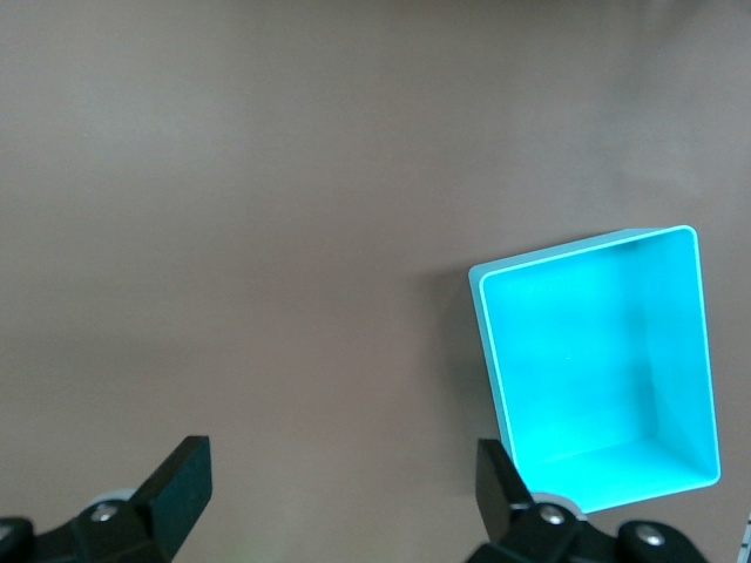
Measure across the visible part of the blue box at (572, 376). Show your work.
Actual size ≈ 24.6 cm
Edges: (493, 393), (707, 350)
Size in pixels = √((707 − 493)² + (393 − 350)²) = 218 px
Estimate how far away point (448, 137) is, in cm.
55.2
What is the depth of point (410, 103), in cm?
54.3
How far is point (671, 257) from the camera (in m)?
0.523
